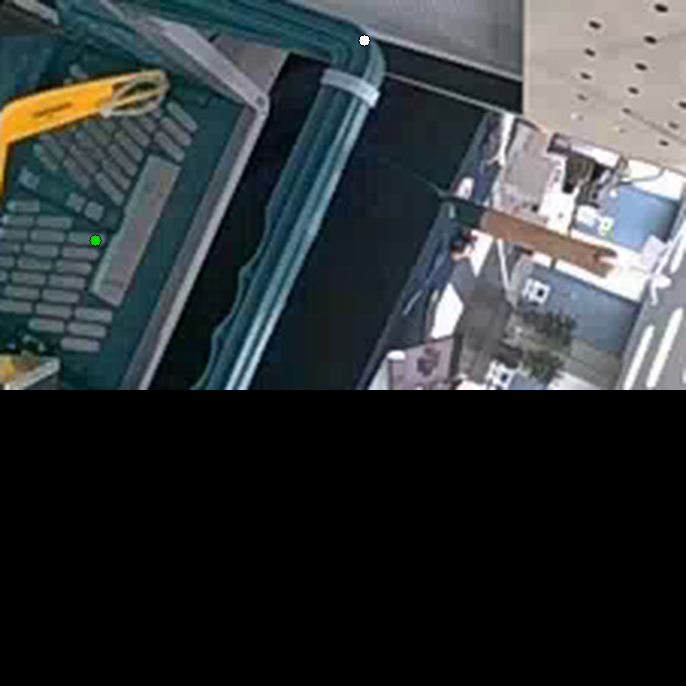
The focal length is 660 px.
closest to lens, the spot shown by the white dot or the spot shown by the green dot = the spot shown by the white dot
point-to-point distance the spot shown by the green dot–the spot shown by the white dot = 10 inches
